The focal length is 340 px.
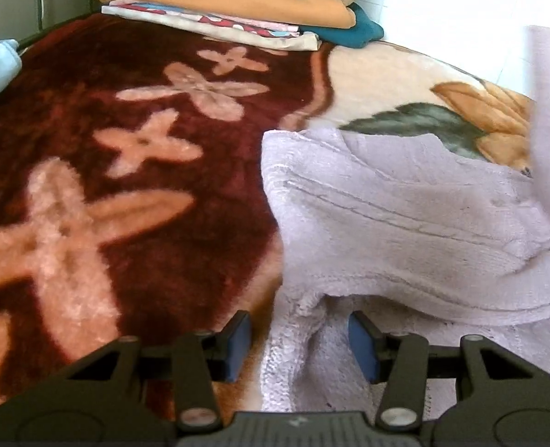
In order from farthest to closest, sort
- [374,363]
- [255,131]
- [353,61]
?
1. [353,61]
2. [255,131]
3. [374,363]

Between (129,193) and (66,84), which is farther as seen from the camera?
(66,84)

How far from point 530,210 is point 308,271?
9.17 inches

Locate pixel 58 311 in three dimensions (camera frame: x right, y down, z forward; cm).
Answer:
(-11.8, 4.5, 15.3)

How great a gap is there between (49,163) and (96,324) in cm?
15.7

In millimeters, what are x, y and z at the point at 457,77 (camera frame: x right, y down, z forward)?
(338, -280, 535)

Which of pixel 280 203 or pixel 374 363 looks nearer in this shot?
pixel 374 363

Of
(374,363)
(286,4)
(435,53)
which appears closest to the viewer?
(374,363)

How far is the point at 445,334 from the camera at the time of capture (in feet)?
0.535

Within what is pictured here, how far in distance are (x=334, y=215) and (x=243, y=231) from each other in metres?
0.057

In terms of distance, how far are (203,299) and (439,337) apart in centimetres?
12.8

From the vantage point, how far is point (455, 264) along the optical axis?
191 millimetres

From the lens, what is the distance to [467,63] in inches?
26.34

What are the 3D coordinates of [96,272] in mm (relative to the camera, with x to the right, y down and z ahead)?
(-103, 27, 176)

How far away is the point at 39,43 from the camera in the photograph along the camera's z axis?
34.8cm

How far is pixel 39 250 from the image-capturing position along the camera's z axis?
0.578 ft

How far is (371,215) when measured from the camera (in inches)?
8.44

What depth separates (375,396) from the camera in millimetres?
138

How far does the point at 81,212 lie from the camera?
20.6 centimetres

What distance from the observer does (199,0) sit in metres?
0.463

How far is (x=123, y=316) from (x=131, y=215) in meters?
0.076

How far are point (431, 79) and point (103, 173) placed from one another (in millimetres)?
525

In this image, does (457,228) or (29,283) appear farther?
(457,228)
